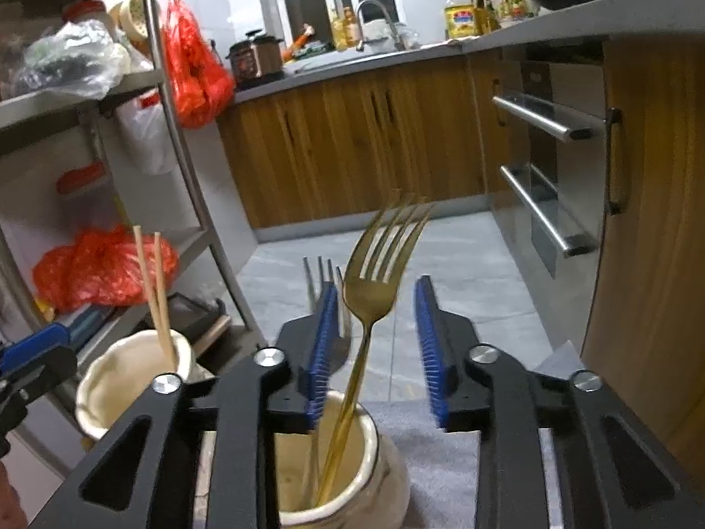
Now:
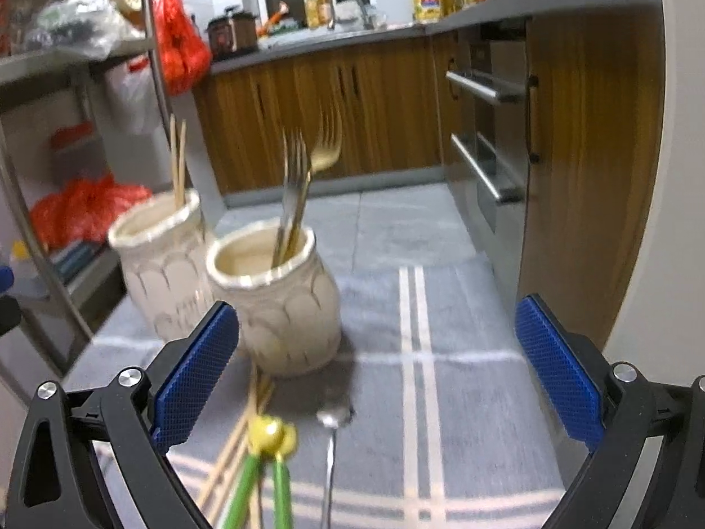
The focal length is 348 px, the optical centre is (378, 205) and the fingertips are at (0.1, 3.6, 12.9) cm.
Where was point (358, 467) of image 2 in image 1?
out of view
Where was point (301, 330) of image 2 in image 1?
out of view
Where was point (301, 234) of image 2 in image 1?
[358, 432]
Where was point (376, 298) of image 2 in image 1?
[454, 449]
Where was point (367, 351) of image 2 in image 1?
[443, 526]
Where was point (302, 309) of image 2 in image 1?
out of view
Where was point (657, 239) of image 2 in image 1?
out of view
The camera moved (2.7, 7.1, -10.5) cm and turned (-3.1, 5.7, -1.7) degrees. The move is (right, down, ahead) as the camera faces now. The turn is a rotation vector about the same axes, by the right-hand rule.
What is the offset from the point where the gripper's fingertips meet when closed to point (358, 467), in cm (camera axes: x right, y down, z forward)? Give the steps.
Same point in image 1: out of view, so can't triangulate
Estimated depth ~ 16.8 cm
Right of the camera ~ -1.2 cm
Down from the camera ~ 16.1 cm
From the fingertips = (right, down, depth) - fingertips = (-1.2, 16.1, 16.8) - (0.1, 3.6, 12.9) = (-1.3, 12.5, 3.9) cm
Between the fingers? no
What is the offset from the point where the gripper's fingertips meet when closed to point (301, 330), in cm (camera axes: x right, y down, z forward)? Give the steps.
Same point in image 1: out of view, so can't triangulate
Estimated depth ~ 21.7 cm
Right of the camera ~ -5.2 cm
Down from the camera ~ 8.4 cm
From the fingertips = (right, down, depth) - fingertips = (-5.2, 8.4, 21.7) - (0.1, 3.6, 12.9) = (-5.3, 4.8, 8.8) cm
Between the fingers? no
